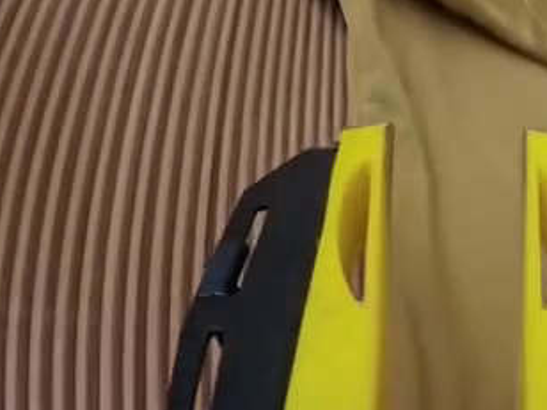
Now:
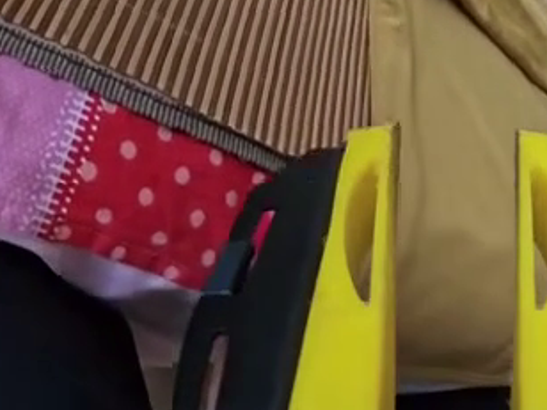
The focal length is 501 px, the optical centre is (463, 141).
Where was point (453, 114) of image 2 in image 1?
[503, 220]
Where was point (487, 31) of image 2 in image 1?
[536, 60]
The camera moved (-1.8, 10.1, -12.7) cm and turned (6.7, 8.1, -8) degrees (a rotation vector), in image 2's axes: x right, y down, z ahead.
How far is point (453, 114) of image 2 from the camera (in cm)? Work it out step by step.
In image 1: (503, 220)
Lens distortion: small
Corrected for the turn = (503, 220) rotated by (-6.7, -8.1, 8) degrees = (416, 281)
Shift in y = 281 − 114 = 167 px
Pixels from centre = 281 − 141 = 140 px
Depth = (focal length × move down − pixels from centre × move ahead) ÷ shift = (501 × 10.1 − 140 × (-12.7)) ÷ 167 = (5060.1 − (-1778)) ÷ 167 = 6838.1 ÷ 167 = 40.9 cm
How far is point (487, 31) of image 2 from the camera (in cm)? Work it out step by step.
In image 1: (536, 60)
Lens distortion: small
Corrected for the turn = (536, 60) rotated by (-6.7, -8.1, 8) degrees = (471, 126)
Shift in y = 126 − 31 = 95 px
Pixels from centre = 126 − 141 = -15 px
Depth = (focal length × move down − pixels from centre × move ahead) ÷ shift = (501 × 10.1 − (-15) × (-12.7)) ÷ 95 = (5060.1 − 190.5) ÷ 95 = 4869.6 ÷ 95 = 51.3 cm
